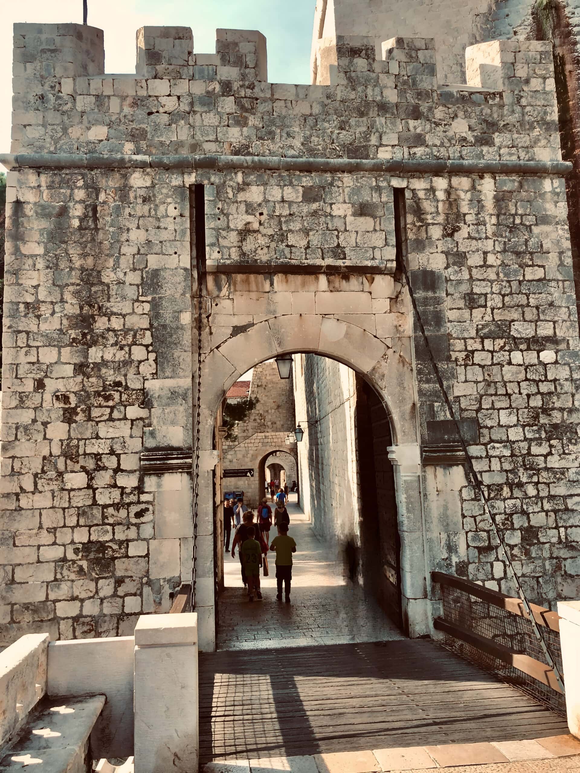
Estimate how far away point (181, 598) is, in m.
4.395
